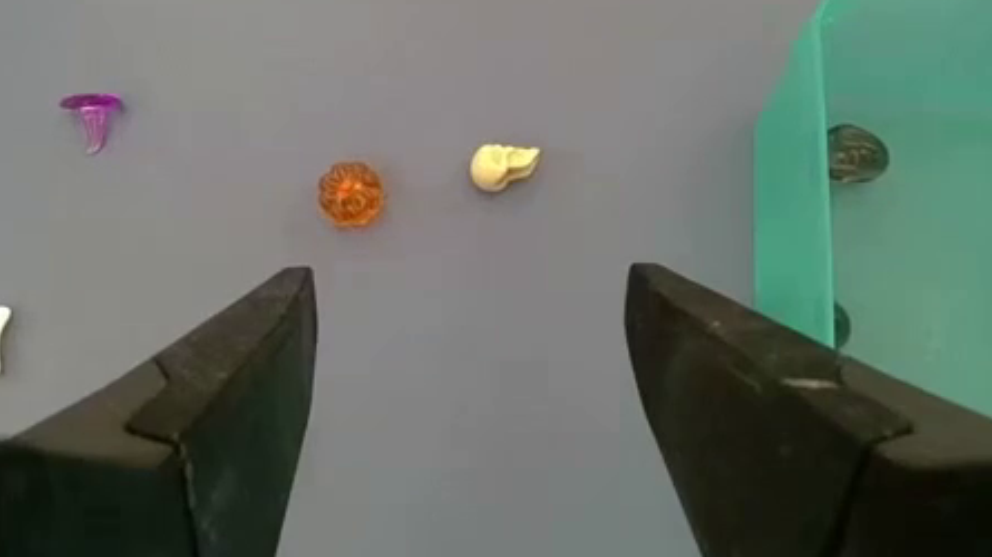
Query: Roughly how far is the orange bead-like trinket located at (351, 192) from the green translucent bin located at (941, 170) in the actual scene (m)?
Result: About 0.204 metres
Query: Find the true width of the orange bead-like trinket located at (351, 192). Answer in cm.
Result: About 2.3 centimetres
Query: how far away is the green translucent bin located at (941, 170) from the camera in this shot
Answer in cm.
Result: About 24.8 centimetres
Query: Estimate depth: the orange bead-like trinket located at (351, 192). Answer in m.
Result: About 0.258 metres
